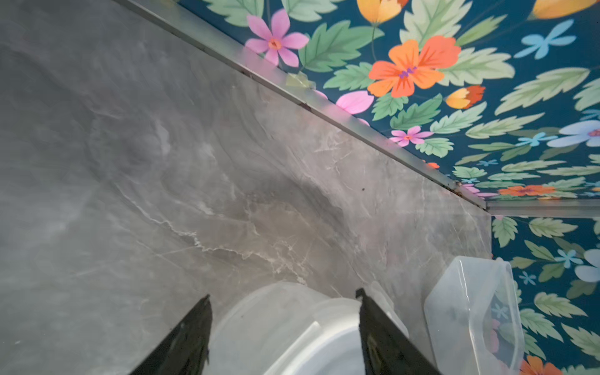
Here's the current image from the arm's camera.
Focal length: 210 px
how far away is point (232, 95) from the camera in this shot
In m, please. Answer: 0.188 metres
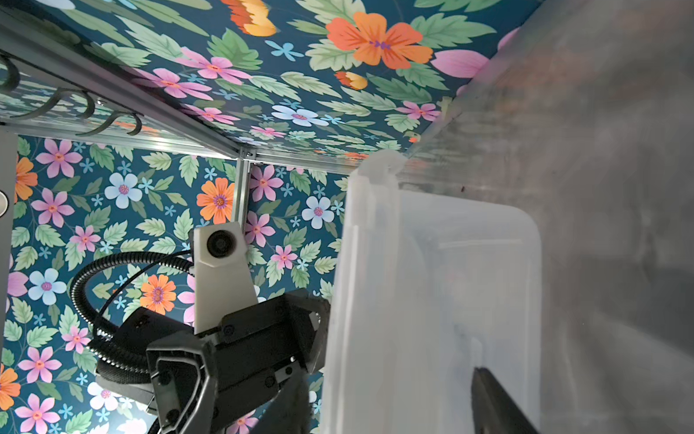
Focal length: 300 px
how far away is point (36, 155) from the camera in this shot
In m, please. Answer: 0.851 metres
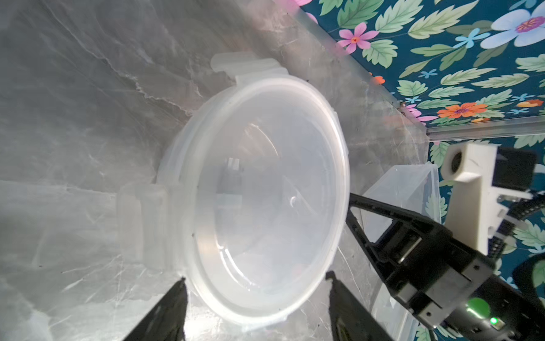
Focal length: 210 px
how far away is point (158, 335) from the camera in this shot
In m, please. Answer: 0.064 metres
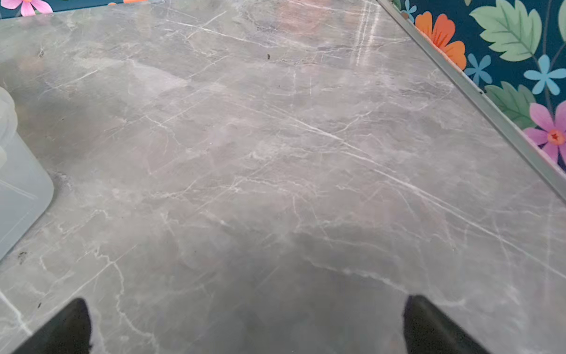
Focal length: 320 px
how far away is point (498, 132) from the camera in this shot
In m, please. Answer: 0.268 metres
